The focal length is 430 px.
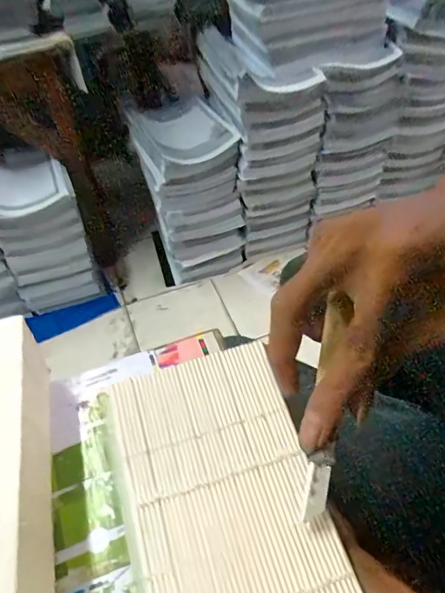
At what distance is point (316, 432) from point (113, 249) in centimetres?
131.7

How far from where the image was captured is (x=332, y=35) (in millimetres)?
1033

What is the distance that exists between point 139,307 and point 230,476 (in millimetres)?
1264

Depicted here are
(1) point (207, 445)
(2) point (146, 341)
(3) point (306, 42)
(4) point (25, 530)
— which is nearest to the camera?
(1) point (207, 445)

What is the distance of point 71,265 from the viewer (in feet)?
4.517

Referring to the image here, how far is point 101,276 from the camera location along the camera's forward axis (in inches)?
56.44

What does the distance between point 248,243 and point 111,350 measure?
560 mm

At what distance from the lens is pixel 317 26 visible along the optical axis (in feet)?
3.329

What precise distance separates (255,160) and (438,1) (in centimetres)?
60.4

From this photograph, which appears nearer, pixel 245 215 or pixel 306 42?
pixel 306 42

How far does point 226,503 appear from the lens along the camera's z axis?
19.3 centimetres

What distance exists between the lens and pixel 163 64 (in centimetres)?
121.0

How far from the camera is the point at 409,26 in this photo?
1108mm

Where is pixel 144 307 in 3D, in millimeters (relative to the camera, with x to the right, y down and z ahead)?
(-258, 38, 1438)

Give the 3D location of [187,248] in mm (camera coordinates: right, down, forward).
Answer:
(-110, -153, 1385)

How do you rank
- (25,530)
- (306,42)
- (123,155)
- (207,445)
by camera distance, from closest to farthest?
(207,445)
(25,530)
(306,42)
(123,155)

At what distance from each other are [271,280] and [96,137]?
0.740 meters

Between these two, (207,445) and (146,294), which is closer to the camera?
(207,445)

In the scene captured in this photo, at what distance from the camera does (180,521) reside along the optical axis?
7.45 inches

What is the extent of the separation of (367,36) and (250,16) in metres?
0.342

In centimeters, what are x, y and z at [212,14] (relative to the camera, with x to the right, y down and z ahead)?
(-2.9, -85.6, 133.0)

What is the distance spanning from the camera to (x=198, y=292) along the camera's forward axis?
149.6cm

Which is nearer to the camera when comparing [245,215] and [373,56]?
[373,56]
